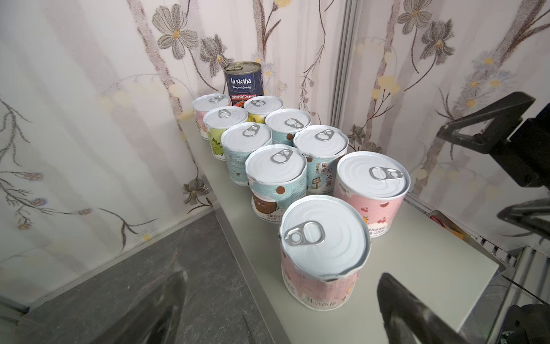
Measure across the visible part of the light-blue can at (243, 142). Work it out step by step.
Physical size ≈ 8.1 cm
Opposite edges: (228, 171), (255, 123)
Size in pixels = √((255 - 228)² + (171 - 123)²) = 55 px
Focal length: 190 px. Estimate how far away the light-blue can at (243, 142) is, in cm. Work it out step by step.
Depth = focal length · physical size / size in pixels = 190 · 8.1 / 55 = 28.0 cm
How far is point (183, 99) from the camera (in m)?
0.531
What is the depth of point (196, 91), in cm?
54.2
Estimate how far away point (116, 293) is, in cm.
51.5
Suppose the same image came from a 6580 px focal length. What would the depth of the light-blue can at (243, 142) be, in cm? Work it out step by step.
Depth = focal length · physical size / size in pixels = 6580 · 8.1 / 55 = 969.1 cm
